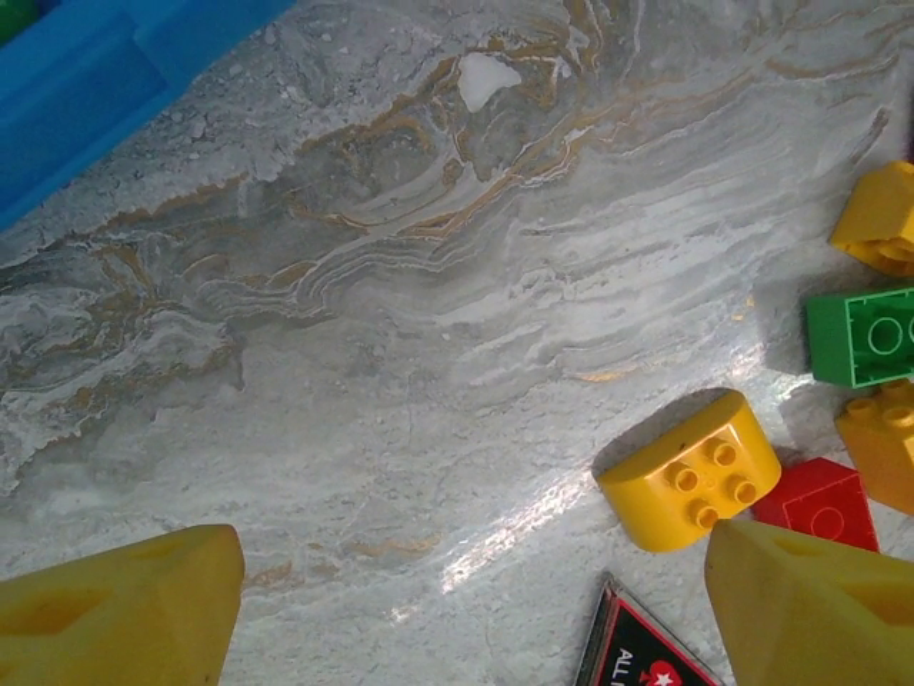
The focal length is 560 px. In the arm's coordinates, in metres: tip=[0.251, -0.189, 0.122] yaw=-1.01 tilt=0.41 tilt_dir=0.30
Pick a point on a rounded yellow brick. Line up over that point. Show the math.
Rounded yellow brick: pixel (689, 469)
Where the gripper would land: (439, 425)
Offset right in the image ≈ 0.084 m
Offset up in the image ≈ -0.014 m
Image right, in the arm's axes = (cos(yaw), sin(yaw)) = (cos(-1.01), sin(-1.01)) = (0.532, -0.847)
Image up, in the arm's axes = (-sin(yaw), cos(yaw)) = (0.847, 0.532)
Move = offset right × image right + offset up × image up = 0.084 × (0.532, -0.847) + (-0.014) × (0.847, 0.532) = (0.033, -0.079) m
Goal = tip + move = (0.251, -0.189) + (0.033, -0.079) = (0.284, -0.268) m
Distance to move = √(0.033² + (-0.079)²) = 0.086 m
Lined up to begin with (within 0.02 m)? 0.086 ≥ 0.02, so no
